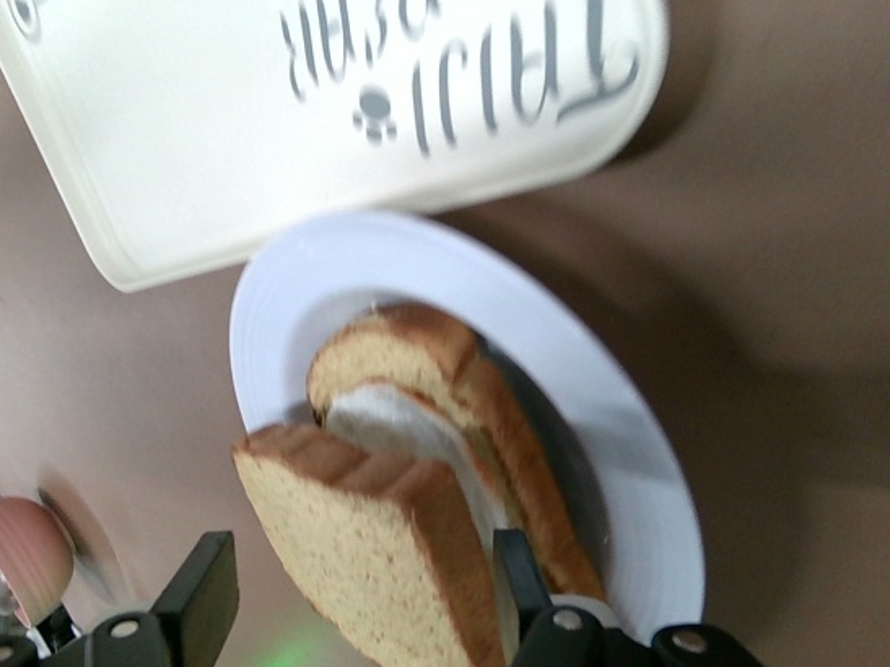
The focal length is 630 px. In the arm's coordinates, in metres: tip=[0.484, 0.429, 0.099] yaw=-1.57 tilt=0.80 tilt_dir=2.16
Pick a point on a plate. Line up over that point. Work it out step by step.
Plate: at (334, 265)
Spot straight below the gripper: (417, 505)
Gap right in the image ~ -0.076 m
Gap up in the image ~ 0.036 m
Image right, in the arm's axes = (cos(yaw), sin(yaw)) = (cos(-1.57), sin(-1.57)) = (0.001, -1.000)
Image up, in the arm's axes = (-sin(yaw), cos(yaw)) = (1.000, 0.001)
Move = gap right * image right + gap up * image up = -0.076 * (0.001, -1.000) + 0.036 * (1.000, 0.001) = (0.036, 0.076) m
Target = tip + move = (0.484, 0.429) + (0.036, 0.076) = (0.520, 0.505) m
Length of the move = sqrt(0.036**2 + 0.076**2) = 0.084 m
Already lined up (within 0.02 m)? 0.084 >= 0.02, so no
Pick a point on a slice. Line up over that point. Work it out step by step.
Slice: at (371, 532)
Spot straight below the gripper: (417, 505)
Gap right in the image ~ -0.015 m
Gap up in the image ~ -0.019 m
Image right, in the arm's axes = (cos(yaw), sin(yaw)) = (cos(-1.57), sin(-1.57)) = (0.001, -1.000)
Image up, in the arm's axes = (-sin(yaw), cos(yaw)) = (1.000, 0.001)
Move = gap right * image right + gap up * image up = -0.015 * (0.001, -1.000) + (-0.019) * (1.000, 0.001) = (-0.019, 0.015) m
Target = tip + move = (0.484, 0.429) + (-0.019, 0.015) = (0.465, 0.444) m
Length of the move = sqrt((-0.019)**2 + 0.015**2) = 0.024 m
Already lined up (within 0.02 m)? 0.024 >= 0.02, so no
